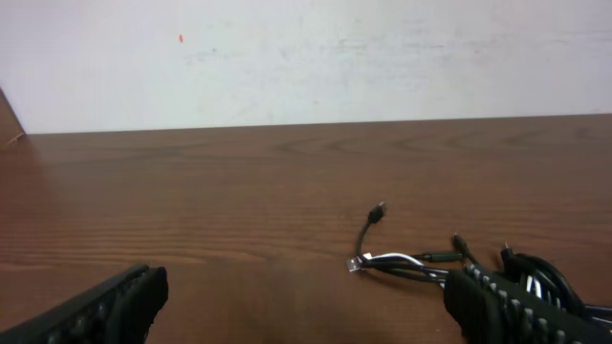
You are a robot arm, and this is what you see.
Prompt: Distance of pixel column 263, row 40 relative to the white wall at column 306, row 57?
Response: approx. 7.9cm

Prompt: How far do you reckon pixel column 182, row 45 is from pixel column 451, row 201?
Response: approx. 49.3cm

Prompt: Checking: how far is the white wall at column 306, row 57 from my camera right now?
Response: approx. 54.6cm

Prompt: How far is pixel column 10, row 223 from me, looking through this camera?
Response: approx. 37.8cm

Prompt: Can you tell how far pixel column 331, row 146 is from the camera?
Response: approx. 52.7cm

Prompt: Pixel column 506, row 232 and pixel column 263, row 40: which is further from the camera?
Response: pixel column 263, row 40

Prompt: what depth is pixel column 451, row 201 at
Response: approx. 39.0cm

